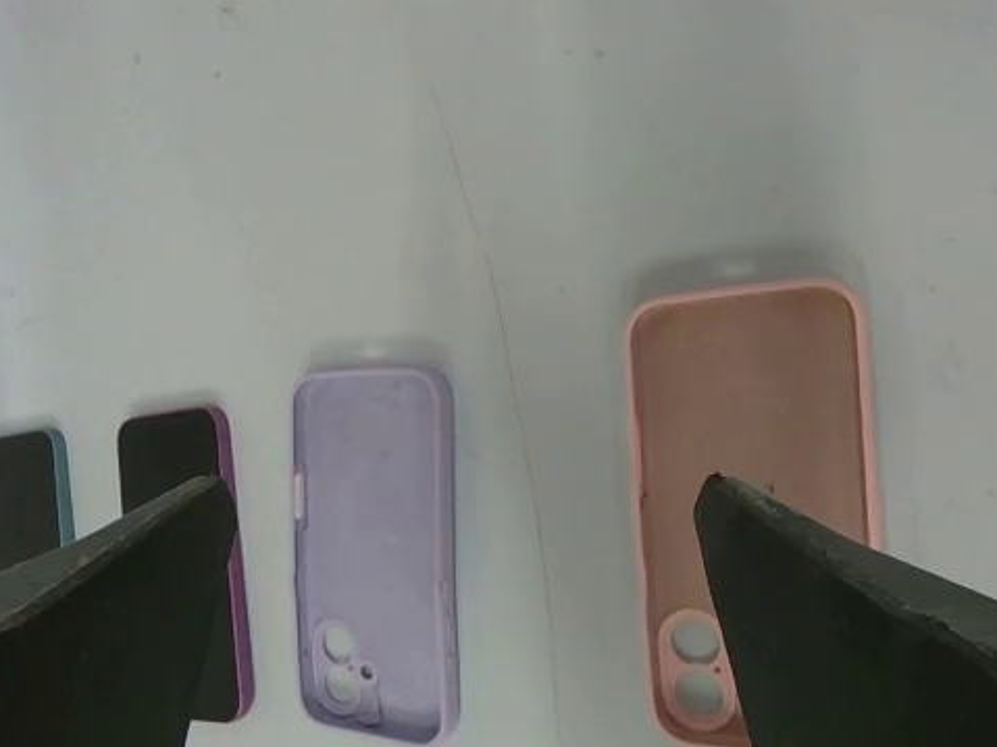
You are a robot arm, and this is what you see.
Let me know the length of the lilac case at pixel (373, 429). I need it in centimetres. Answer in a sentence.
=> I'd put the lilac case at pixel (373, 429) at 15.3 cm.
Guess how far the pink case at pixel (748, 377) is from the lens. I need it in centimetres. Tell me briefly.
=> 26.4 cm or so.
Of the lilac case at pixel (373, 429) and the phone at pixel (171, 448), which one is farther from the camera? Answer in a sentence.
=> The phone lies farther out.
